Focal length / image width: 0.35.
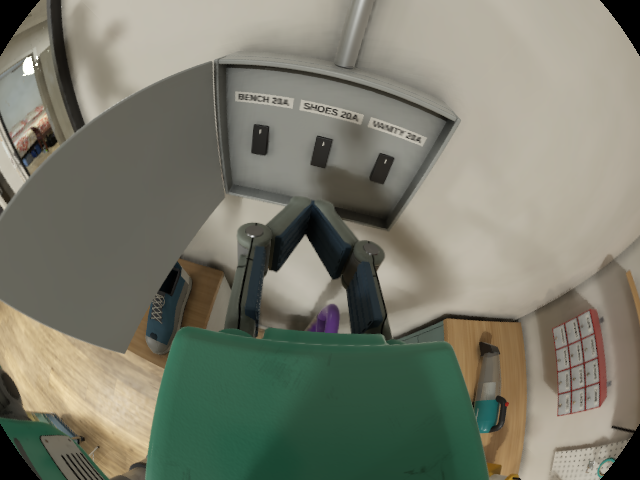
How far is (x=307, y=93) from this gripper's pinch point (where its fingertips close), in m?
0.16

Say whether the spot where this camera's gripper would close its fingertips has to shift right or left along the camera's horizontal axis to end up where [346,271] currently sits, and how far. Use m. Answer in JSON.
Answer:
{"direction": "right", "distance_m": 0.019}

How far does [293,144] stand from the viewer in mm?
256

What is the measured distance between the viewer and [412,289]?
0.62 metres

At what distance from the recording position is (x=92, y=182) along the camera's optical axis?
0.09 metres

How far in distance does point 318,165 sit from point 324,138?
36 mm

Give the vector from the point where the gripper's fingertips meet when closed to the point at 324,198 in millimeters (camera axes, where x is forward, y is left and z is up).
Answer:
(198, -13, 51)

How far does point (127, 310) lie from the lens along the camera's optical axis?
0.16m

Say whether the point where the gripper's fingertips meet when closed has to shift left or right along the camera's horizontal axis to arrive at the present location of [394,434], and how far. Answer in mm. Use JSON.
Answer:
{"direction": "right", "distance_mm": 21}

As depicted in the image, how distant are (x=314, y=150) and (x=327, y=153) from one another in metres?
0.02

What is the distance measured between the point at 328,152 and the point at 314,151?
0.02 meters

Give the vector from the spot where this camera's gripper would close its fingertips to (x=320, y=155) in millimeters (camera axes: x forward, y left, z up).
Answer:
(129, -7, 92)

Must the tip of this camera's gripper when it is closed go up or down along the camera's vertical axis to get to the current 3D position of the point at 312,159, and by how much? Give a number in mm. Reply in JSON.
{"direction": "up", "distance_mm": 89}

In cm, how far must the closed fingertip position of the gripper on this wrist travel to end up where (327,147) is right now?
15.8

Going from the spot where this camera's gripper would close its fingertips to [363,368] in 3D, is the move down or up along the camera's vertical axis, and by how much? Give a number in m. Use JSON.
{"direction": "down", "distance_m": 0.037}

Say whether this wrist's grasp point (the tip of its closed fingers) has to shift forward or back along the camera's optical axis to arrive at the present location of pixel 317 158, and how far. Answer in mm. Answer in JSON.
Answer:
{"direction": "forward", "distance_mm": 132}

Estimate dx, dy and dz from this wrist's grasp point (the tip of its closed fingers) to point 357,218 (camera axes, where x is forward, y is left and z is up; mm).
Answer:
(202, -62, 22)

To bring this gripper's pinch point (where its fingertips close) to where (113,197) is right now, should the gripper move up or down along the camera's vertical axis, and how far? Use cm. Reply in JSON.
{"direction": "up", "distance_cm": 2.3}

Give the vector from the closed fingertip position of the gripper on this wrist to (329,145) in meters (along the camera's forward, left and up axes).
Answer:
(0.120, -0.018, 0.101)

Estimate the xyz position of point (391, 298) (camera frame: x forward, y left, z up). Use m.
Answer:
(0.689, -0.235, -0.192)
